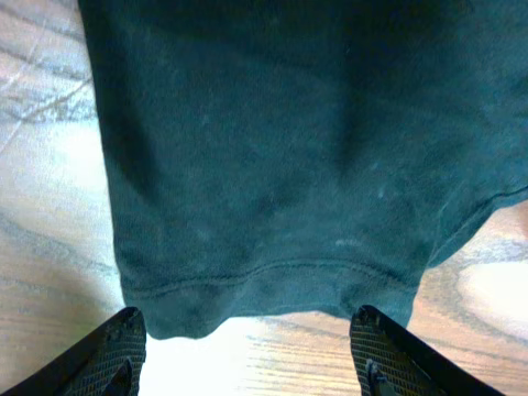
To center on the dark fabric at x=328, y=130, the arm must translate right.
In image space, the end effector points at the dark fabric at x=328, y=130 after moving up.
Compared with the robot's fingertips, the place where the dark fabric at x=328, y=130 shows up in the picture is higher.
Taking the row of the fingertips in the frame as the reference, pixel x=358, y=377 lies below it.
